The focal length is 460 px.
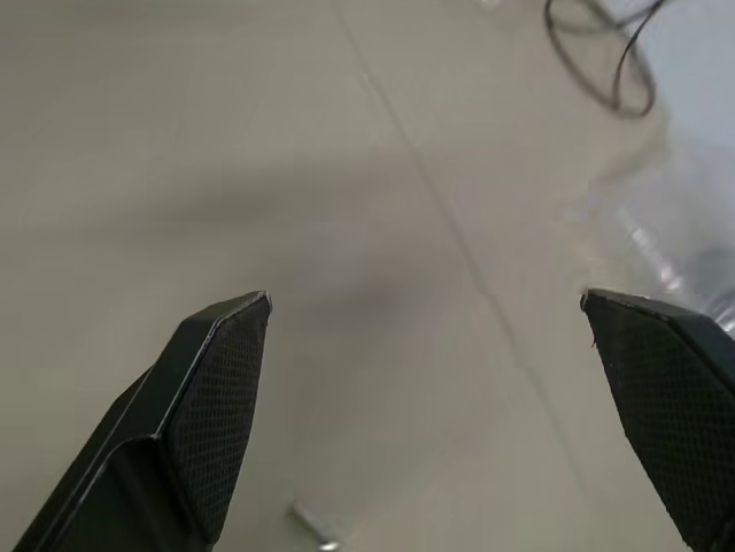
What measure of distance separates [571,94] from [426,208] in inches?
10.41

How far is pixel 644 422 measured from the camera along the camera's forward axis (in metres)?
0.08

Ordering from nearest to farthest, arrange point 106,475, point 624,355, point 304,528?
point 106,475
point 624,355
point 304,528

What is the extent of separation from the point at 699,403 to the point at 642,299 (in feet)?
0.09

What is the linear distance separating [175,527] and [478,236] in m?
0.27

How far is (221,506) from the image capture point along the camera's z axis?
7.2 cm

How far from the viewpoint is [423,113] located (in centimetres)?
32.7

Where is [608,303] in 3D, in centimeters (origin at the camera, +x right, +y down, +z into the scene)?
(5.0, 0.6, 9.1)

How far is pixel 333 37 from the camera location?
0.31m

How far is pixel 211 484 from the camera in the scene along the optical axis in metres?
0.07

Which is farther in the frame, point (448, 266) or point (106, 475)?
point (448, 266)

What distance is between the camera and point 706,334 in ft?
0.22

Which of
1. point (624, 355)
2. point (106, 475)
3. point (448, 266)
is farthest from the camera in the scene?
point (448, 266)

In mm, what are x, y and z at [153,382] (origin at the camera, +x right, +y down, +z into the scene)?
(-30, 15, 64)

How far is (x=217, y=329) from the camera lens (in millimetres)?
74

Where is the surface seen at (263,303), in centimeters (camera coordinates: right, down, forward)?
(-2.1, 0.6, 9.8)

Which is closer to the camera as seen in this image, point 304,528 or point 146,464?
point 146,464

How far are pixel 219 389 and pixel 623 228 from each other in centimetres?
37.0

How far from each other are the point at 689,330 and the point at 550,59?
0.46m

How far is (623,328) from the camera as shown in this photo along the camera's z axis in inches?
3.35

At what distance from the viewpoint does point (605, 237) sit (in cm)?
35.7

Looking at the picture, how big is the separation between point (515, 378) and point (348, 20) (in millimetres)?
270
